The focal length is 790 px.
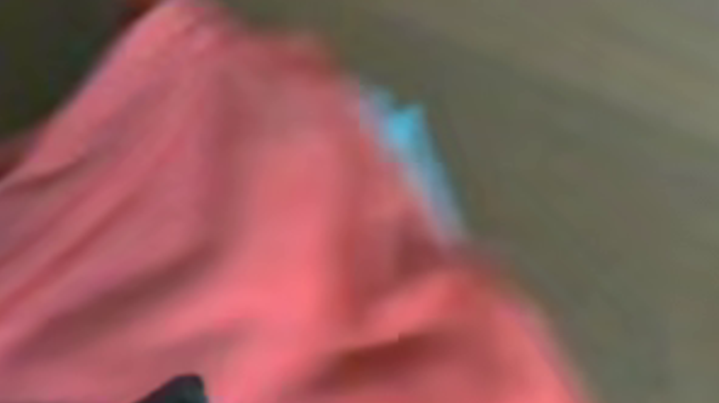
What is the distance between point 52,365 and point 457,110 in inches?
7.70

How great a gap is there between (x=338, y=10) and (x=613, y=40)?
151mm

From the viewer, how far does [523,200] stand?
1.177 ft

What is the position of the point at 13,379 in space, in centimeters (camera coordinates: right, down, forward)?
(-9.1, 4.7, 24.0)

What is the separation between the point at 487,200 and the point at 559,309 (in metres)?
0.06

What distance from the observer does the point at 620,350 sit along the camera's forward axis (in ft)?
1.16

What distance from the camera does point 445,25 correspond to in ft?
1.21

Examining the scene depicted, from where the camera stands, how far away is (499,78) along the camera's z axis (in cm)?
37.2

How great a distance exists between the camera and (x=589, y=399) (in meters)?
0.34

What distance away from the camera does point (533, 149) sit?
368 mm

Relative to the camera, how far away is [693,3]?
430 millimetres

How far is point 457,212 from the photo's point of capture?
34.6cm

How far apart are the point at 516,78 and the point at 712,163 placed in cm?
12.5

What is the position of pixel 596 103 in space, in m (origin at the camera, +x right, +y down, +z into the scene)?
(0.120, -0.050, 0.387)

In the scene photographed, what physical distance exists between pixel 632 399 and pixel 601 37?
184 millimetres

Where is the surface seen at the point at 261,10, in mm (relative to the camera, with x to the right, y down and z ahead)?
(-40, -81, 342)

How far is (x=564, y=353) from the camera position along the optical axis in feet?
1.13
